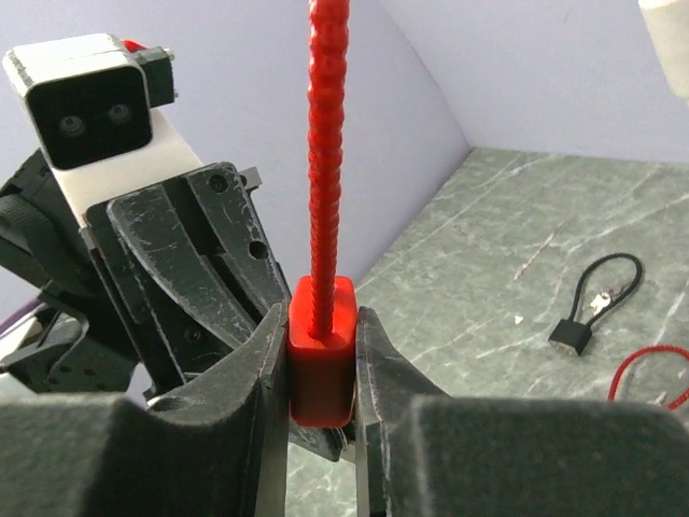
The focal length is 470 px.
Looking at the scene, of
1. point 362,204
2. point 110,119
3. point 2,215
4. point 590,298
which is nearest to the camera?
point 110,119

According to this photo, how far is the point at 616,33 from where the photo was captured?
1.659ft

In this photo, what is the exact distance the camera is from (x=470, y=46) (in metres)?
0.69

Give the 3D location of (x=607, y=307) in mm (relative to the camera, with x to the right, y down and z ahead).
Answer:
(286, 53, 504)

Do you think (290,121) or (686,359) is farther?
(290,121)

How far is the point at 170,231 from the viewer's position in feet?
0.58

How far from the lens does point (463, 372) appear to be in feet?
1.90

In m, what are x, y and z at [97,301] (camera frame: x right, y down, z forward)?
(-0.142, 0.024, 0.267)

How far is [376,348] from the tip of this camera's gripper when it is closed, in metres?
0.05

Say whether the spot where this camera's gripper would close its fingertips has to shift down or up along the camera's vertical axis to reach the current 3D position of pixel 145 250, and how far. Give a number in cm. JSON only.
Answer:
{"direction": "up", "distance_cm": 2.1}

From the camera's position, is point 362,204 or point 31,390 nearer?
point 31,390

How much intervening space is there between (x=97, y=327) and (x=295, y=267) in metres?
0.55

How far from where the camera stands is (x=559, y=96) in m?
0.64

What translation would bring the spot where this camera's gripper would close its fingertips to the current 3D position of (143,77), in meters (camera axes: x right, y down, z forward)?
(-0.072, -0.088, 0.029)

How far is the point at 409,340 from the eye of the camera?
2.204ft

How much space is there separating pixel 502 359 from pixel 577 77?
0.37m

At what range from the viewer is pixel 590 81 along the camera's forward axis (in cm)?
58.0

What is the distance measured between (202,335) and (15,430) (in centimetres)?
16.3

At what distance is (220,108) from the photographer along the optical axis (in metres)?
0.70

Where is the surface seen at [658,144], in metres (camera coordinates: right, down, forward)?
(0.390, -0.141, 0.574)

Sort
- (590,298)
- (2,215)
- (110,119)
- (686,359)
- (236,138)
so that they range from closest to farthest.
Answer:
(110,119)
(2,215)
(686,359)
(590,298)
(236,138)

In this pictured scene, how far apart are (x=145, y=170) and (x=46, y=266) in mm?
94

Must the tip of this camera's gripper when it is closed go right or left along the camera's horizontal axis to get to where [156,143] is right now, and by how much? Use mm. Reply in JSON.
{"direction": "left", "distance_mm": 76}

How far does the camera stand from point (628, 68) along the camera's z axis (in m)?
0.53

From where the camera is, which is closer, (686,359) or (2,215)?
(2,215)

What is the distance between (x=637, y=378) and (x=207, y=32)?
0.68 metres

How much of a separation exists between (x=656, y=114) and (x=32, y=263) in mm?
636
